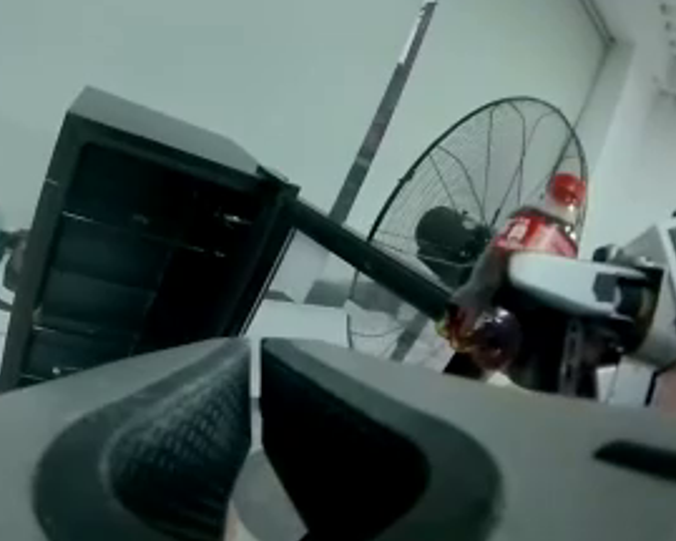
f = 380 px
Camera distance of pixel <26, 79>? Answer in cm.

The range from the camera to pixel <26, 79> is 68.6cm.

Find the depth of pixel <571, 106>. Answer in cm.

The estimated depth of pixel <571, 106> from the camera is 221.1cm.

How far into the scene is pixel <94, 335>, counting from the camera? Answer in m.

Relative to the camera, pixel <94, 335> sits at a depth of 0.909m.

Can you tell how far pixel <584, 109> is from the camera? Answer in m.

In this image, the depth of pixel <584, 109> is roughly 2.335m.

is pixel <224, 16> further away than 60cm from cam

Yes

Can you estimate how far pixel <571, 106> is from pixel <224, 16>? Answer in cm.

Measured in 3D, the distance from pixel <224, 16> to pixel <571, 106> is 229.6cm.

